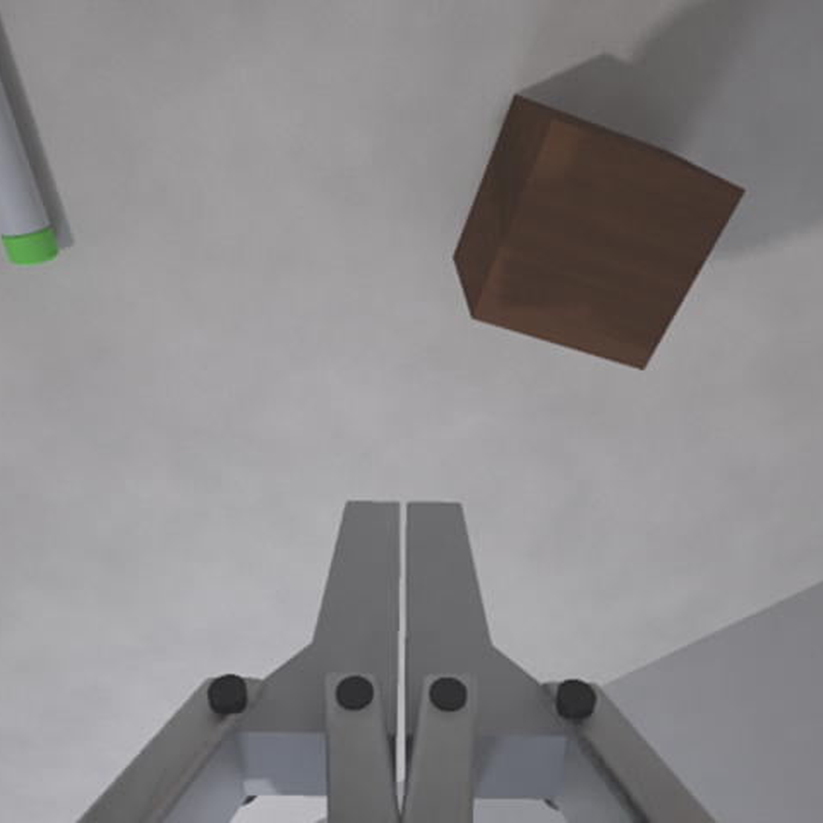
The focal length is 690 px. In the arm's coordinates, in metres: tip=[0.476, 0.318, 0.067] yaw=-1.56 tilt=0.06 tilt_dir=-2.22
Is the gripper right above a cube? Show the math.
Cube: at (587, 234)
Going straight down, the gripper lands at: (388, 271)
Error right in the image ≈ 0.050 m
Error up in the image ≈ 0.028 m
Image right, in the arm's axes = (cos(yaw), sin(yaw)) = (cos(-1.56), sin(-1.56)) = (0.011, -1.000)
Image up, in the arm's axes = (-sin(yaw), cos(yaw)) = (1.000, 0.011)
Move = error right × image right + error up × image up = 0.050 × (0.011, -1.000) + 0.028 × (1.000, 0.011) = (0.029, -0.050) m
New position = tip + move = (0.476, 0.318) + (0.029, -0.050) = (0.505, 0.268) m
Length of the move = √(0.029² + (-0.050)²) = 0.058 m
Lined up (within 0.02 m)? 0.058 ≥ 0.02, so no
